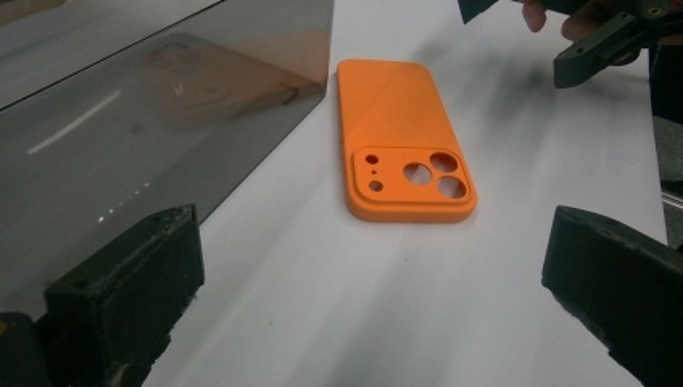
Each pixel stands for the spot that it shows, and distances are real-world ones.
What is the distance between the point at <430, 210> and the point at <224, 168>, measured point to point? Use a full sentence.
As the crow flies, the point at <430, 210> to the point at <224, 168> is 0.110 m.
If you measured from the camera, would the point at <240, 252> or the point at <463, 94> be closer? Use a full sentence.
Out of the point at <240, 252> and the point at <463, 94>, closest to the camera is the point at <240, 252>.
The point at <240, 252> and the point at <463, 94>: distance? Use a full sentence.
distance from the point at <240, 252> to the point at <463, 94> is roughly 0.212 m
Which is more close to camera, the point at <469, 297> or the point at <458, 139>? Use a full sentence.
Between the point at <469, 297> and the point at <458, 139>, the one closer to the camera is the point at <469, 297>.
